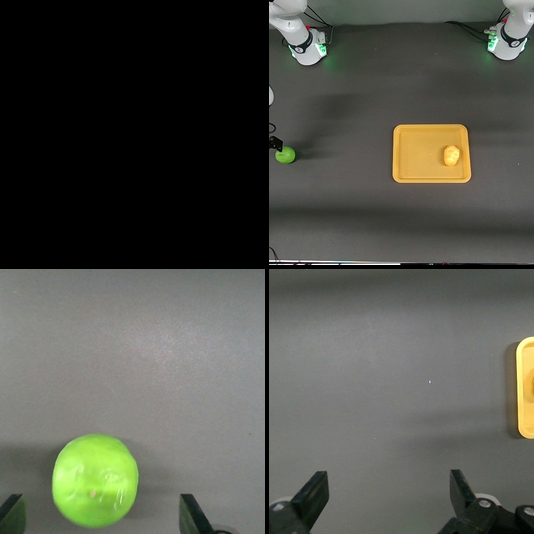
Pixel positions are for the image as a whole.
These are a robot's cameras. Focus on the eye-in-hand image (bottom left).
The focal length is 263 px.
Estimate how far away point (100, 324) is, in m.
0.260
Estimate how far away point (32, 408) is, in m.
0.262
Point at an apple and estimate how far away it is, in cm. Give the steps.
Position in the image: (95, 480)
Opposite edges: (91, 527), (98, 434)
Size in the image = √((98 − 91)² + (527 − 434)²) = 93 px
Real size ≈ 7.1 cm
Depth = focal length × real size / size in the image = 263 × 7.1 / 93 = 20.1 cm
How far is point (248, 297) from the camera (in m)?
0.261
